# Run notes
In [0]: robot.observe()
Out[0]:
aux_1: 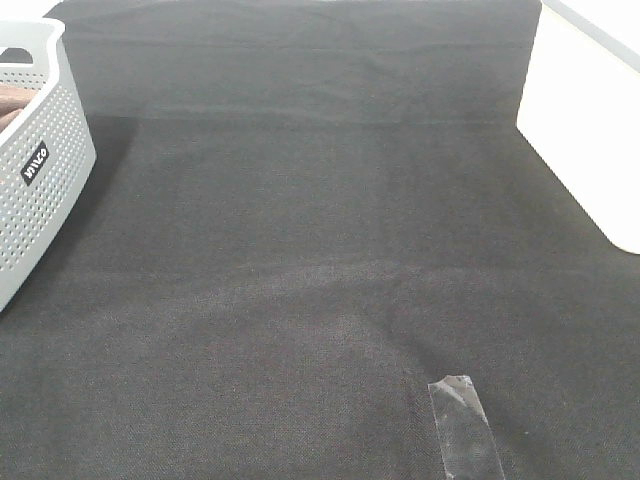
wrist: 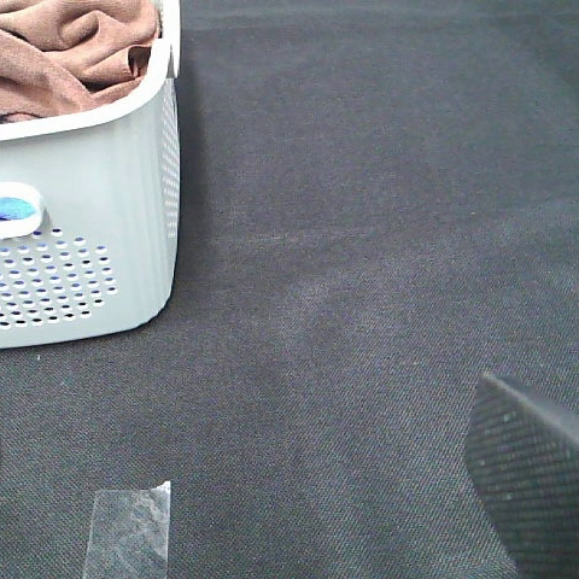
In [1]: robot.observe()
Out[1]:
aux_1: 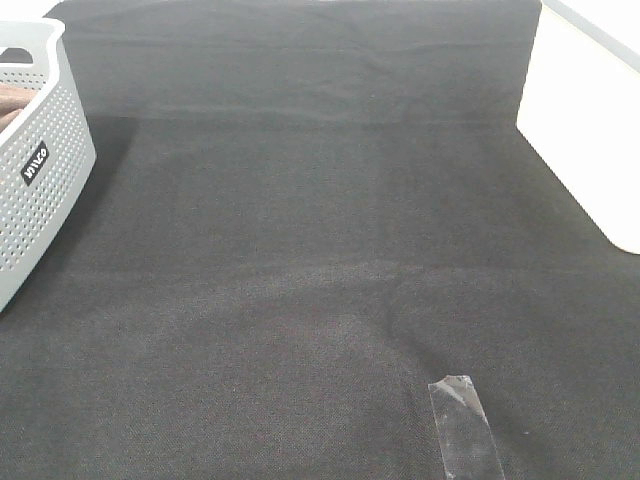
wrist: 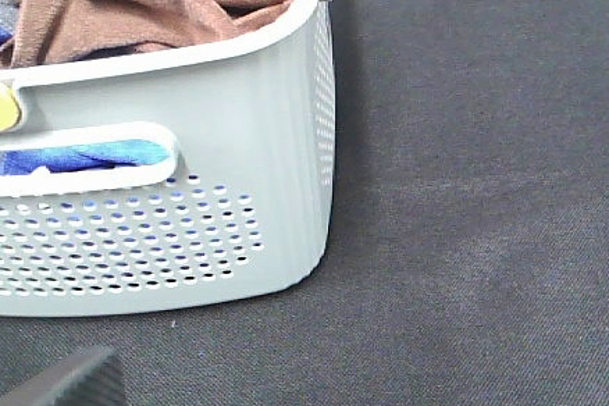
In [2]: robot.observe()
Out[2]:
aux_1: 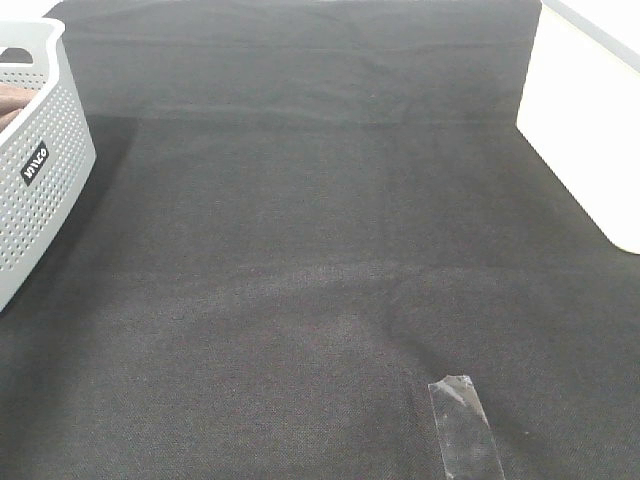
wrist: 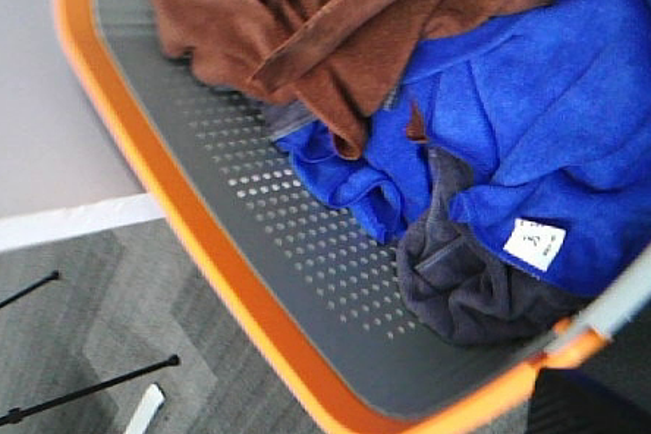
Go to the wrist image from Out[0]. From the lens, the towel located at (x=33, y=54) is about 44.1 cm away.
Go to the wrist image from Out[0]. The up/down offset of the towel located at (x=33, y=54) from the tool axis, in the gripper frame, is 5.9 cm up.
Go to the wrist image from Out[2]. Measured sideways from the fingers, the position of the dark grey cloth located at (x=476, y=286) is 14.0 cm to the right.
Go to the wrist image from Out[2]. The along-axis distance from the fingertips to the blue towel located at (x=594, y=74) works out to 24.8 cm.
